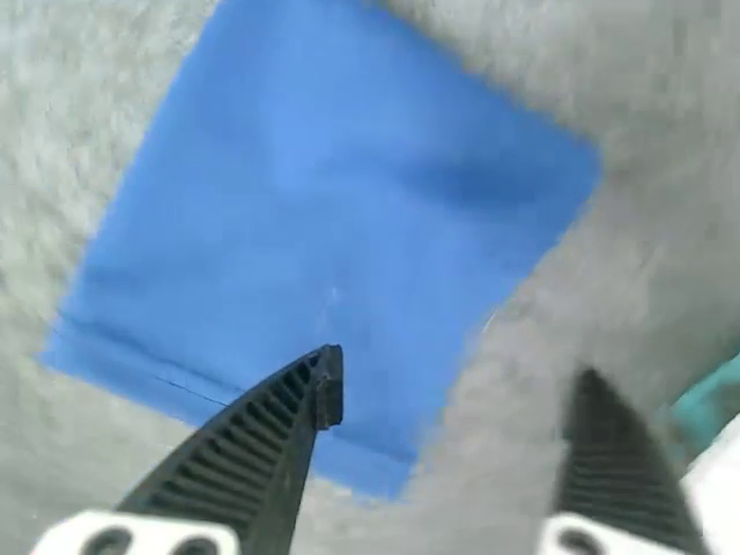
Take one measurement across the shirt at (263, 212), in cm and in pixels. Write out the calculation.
Actual size ≈ 15.7 cm
Opposite edges: (141, 148), (478, 325)
Apparent size = √((478 − 141)² + (325 − 148)²) = 381 px
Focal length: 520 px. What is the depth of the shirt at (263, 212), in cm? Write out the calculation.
Depth = focal length × actual size ÷ apparent size = 520 × 15.7 ÷ 381 = 21.4 cm
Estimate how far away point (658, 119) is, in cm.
20.4
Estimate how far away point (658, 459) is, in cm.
8.9
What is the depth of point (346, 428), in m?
0.234
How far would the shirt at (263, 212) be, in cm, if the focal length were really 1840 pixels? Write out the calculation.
Depth = focal length × actual size ÷ apparent size = 1840 × 15.7 ÷ 381 = 75.8 cm
